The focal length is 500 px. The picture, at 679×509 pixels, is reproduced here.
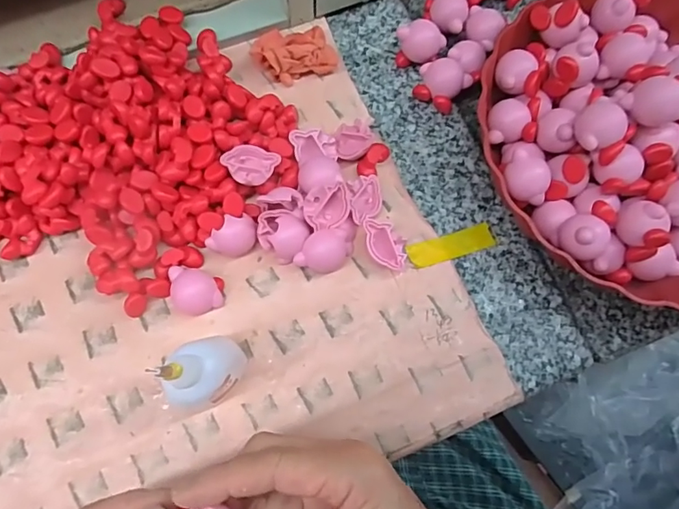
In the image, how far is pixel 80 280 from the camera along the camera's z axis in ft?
1.060

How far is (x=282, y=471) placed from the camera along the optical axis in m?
0.227

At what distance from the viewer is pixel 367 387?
31.1 cm

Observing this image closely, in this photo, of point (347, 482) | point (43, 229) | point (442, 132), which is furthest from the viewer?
point (442, 132)

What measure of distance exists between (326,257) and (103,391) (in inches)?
6.29

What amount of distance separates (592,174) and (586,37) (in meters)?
0.113

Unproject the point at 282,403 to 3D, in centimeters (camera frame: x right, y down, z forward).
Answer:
(-3.5, 9.2, 30.6)

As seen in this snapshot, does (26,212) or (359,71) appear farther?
(359,71)

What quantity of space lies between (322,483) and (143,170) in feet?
0.733

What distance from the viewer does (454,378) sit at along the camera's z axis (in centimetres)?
31.6

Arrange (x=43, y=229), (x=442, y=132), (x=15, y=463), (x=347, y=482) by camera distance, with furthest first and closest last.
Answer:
1. (x=442, y=132)
2. (x=43, y=229)
3. (x=15, y=463)
4. (x=347, y=482)

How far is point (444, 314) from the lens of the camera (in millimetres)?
326

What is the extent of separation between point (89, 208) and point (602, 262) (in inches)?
12.90

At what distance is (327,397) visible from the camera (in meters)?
0.309

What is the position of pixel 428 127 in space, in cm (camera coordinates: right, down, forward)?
(6.7, -9.5, 37.3)

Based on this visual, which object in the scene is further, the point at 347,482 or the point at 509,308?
the point at 509,308

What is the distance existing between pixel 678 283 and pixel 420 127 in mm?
209

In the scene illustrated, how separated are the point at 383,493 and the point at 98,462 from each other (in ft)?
0.582

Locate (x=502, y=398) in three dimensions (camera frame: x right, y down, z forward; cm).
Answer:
(10.4, 9.1, 31.5)

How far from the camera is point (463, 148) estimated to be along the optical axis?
0.369 m

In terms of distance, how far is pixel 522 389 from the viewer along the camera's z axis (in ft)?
1.043

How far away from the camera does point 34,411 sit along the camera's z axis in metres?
0.300

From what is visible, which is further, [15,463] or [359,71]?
[359,71]
